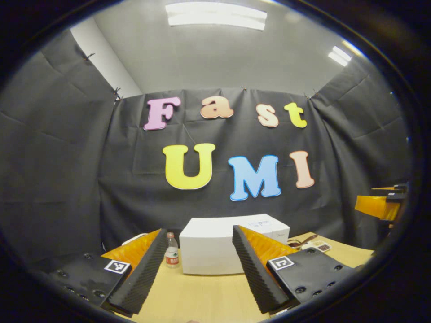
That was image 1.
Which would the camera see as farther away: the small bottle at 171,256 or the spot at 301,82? the spot at 301,82
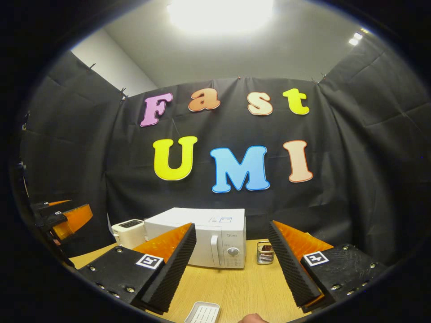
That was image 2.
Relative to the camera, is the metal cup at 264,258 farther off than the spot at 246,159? nope
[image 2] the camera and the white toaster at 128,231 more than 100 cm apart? nope
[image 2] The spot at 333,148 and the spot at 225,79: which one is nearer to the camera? the spot at 333,148
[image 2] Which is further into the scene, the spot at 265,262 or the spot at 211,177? the spot at 211,177
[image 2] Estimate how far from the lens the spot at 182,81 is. around 225.0 cm
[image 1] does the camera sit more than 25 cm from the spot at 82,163 yep
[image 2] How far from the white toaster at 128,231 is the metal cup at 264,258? around 64.4 cm
